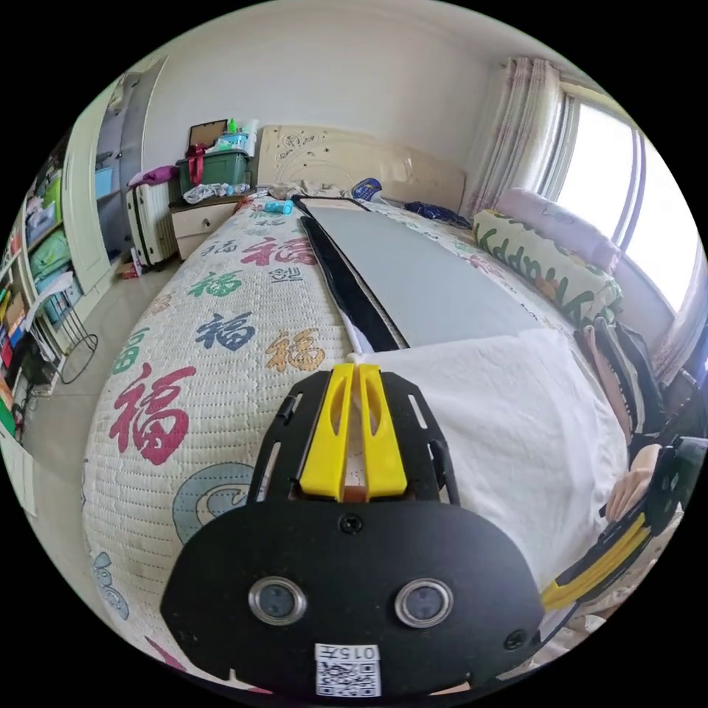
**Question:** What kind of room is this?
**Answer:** It looks like a bedroom in a home.

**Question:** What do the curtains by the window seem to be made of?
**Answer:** Fabric

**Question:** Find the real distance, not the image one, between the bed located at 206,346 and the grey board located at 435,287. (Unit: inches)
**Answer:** About 18.9 in.

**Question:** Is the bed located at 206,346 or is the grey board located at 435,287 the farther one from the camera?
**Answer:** The grey board.

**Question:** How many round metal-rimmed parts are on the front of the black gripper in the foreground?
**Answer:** There are two round metal-rimmed parts.

